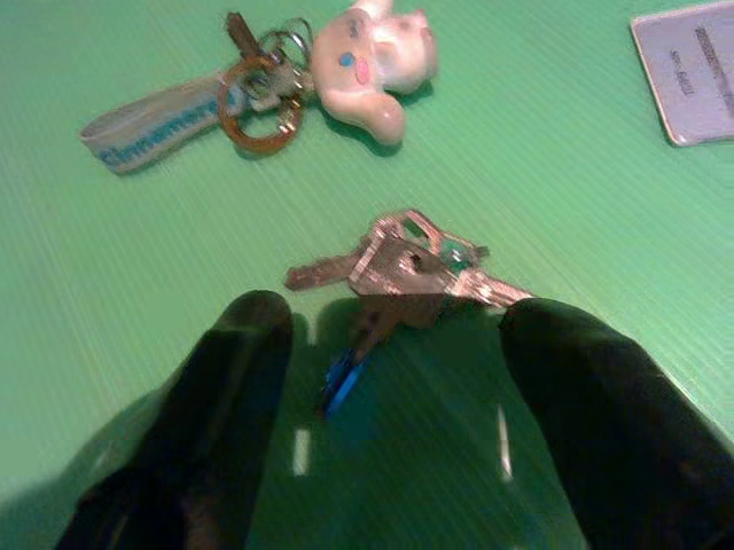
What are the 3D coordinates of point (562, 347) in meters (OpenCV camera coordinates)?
(0.032, 0.012, 0.079)

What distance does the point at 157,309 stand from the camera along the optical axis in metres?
0.147

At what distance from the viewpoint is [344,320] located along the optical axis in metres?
0.133

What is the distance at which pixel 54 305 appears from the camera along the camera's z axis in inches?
6.13

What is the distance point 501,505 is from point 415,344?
4.4cm

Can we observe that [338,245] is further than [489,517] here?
Yes

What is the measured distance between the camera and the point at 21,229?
171mm

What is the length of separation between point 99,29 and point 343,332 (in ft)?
0.617

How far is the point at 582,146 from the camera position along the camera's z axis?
146 millimetres

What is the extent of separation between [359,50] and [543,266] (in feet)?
0.273

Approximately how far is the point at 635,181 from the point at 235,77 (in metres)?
0.128

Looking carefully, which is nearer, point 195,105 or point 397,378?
point 397,378

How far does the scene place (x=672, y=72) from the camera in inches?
5.85

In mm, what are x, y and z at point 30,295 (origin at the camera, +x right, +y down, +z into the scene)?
(-119, 7, 159)

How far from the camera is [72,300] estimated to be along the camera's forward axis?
0.155m

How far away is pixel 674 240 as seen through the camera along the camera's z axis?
13.2 centimetres

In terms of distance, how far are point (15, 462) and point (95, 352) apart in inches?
1.51

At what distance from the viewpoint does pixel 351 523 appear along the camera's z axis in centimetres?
11.2

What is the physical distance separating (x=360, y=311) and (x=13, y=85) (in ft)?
0.644

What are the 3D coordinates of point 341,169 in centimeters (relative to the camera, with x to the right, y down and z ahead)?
(-1.1, -3.5, 15.4)
